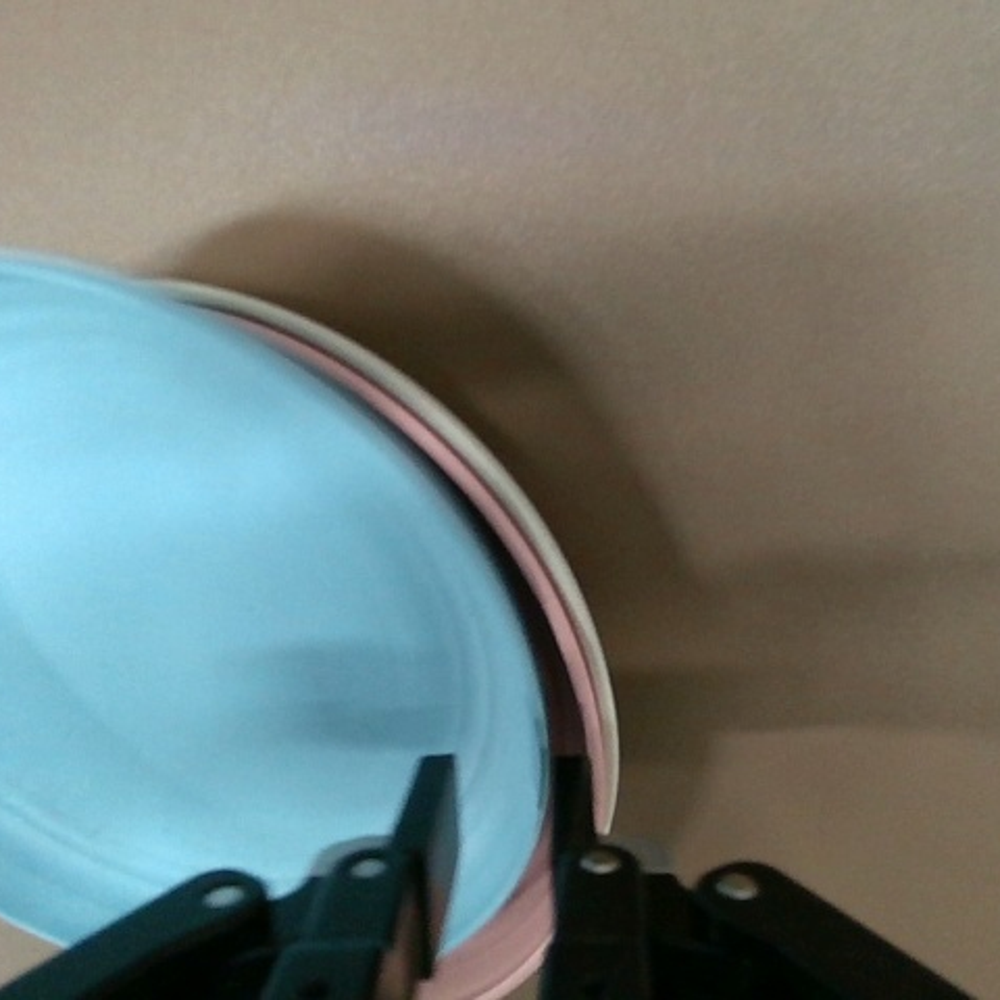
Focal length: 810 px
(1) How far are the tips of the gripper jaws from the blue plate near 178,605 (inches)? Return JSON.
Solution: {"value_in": 3.6}
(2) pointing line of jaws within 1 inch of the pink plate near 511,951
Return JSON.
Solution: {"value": false}
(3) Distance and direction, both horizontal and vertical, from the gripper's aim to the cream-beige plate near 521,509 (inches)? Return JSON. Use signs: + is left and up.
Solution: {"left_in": -0.2, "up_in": 2.3}
